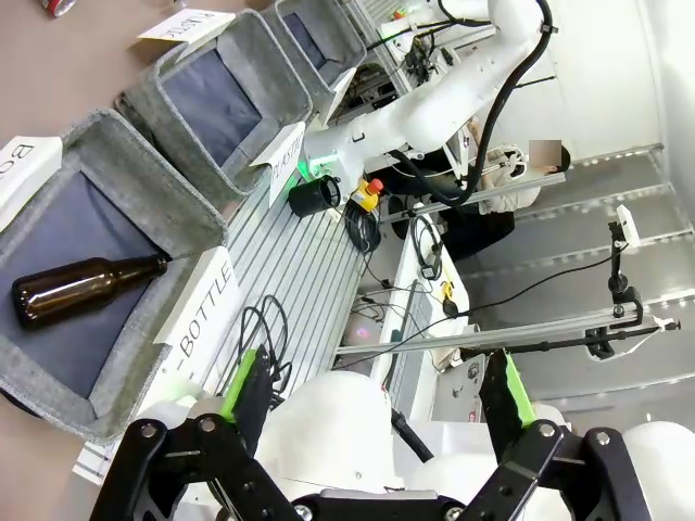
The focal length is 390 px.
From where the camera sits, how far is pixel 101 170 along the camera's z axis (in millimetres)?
401

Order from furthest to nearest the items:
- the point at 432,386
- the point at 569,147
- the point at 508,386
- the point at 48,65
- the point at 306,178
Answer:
the point at 569,147
the point at 432,386
the point at 306,178
the point at 48,65
the point at 508,386

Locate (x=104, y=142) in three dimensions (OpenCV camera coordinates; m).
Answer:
(-0.282, -0.143, 0.380)

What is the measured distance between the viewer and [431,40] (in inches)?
90.64

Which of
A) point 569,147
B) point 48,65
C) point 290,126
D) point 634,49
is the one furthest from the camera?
point 569,147

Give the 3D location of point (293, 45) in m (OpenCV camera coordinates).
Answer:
(-0.100, -0.408, 0.642)

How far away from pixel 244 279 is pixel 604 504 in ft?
2.543

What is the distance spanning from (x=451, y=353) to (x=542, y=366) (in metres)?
1.631

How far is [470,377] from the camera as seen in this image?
3.675 feet

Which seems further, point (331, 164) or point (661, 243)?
point (661, 243)

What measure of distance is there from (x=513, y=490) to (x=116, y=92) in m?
0.588

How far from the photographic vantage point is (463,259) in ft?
11.298

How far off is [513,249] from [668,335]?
155.2 cm

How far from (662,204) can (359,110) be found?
2.706 meters

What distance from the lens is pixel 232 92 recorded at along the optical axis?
62.3cm

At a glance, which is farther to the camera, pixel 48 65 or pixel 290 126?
pixel 290 126

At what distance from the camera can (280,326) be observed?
0.856 meters

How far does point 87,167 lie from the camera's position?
1.283 feet

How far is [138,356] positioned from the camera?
0.389 metres

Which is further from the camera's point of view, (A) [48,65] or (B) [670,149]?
(B) [670,149]

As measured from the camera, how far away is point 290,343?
0.866m

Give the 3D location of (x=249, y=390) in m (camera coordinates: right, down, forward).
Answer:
(-0.031, 0.039, 0.116)

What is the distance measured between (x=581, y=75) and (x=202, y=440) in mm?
3779
